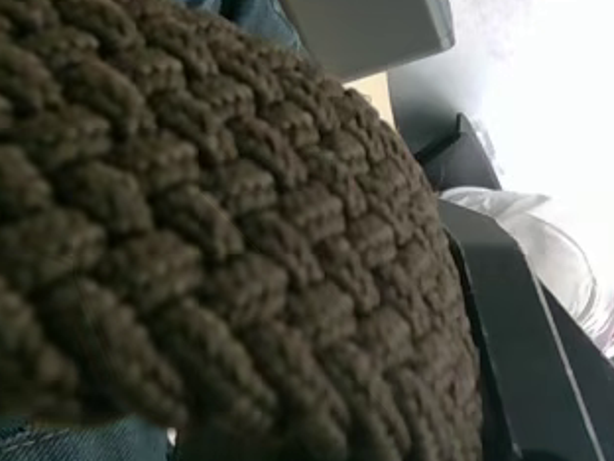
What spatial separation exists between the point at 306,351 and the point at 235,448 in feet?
0.046

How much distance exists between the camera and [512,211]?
3.203ft

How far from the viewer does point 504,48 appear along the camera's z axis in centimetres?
96.4

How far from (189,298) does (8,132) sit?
0.65 inches

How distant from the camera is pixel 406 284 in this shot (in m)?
0.060

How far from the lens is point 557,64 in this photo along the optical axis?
998 millimetres

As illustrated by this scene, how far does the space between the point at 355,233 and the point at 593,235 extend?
930 mm

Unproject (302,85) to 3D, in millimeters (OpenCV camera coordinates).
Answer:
(0, -12, 66)

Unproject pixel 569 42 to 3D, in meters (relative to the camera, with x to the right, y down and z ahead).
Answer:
(0.328, -0.235, 0.963)

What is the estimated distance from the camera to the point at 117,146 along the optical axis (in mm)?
55

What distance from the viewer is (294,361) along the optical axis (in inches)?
2.09

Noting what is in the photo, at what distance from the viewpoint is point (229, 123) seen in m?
0.060

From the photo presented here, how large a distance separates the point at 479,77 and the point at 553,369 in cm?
99.3

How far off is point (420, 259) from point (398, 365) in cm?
1.0

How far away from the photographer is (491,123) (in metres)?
1.094

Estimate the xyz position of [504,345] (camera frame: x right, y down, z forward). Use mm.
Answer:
(16, 9, 64)

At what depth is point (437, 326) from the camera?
6.1cm
